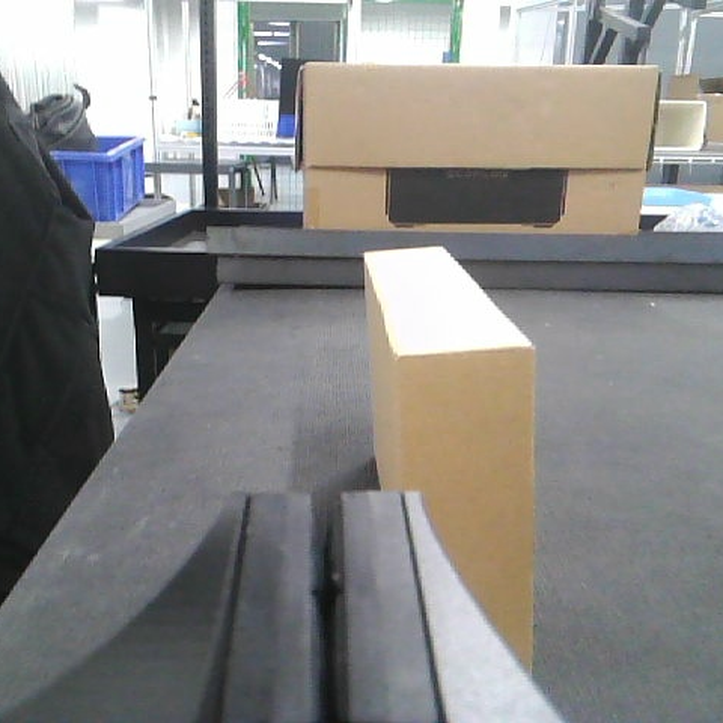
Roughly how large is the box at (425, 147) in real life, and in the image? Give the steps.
Real span ≈ 46.6 cm
Edge pixels: (298, 146), (648, 150)
Span in the image = √((648 − 298)² + (150 − 146)²) = 350 px
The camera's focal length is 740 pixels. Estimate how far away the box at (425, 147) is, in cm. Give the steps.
Depth = focal length × real span / span in the image = 740 × 46.6 / 350 = 98.5 cm
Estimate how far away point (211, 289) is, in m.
1.47
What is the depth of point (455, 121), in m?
0.99
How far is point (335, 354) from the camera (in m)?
0.76
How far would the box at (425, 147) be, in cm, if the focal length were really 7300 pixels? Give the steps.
Depth = focal length × real span / span in the image = 7300 × 46.6 / 350 = 971.9 cm
